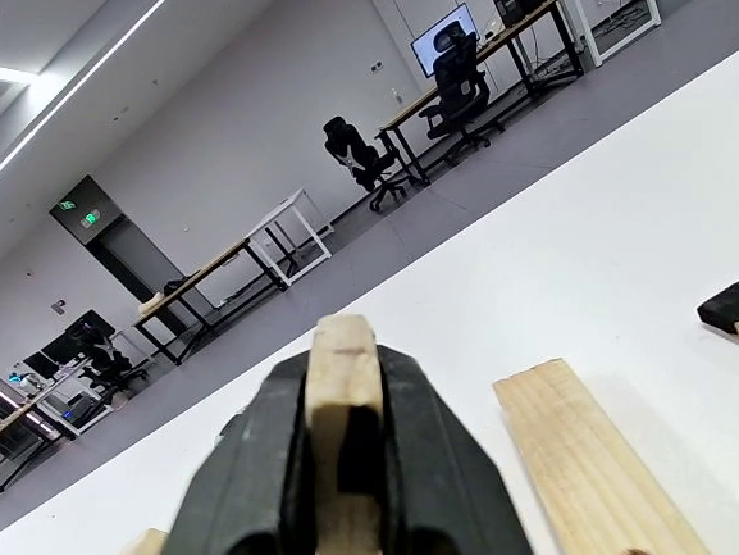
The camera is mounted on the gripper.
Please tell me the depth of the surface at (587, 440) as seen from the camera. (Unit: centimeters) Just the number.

14.9

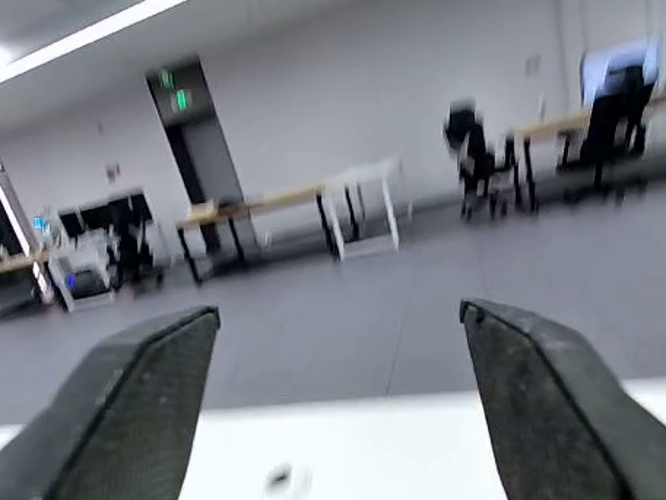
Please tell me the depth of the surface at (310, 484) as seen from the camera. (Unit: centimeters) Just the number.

38.9

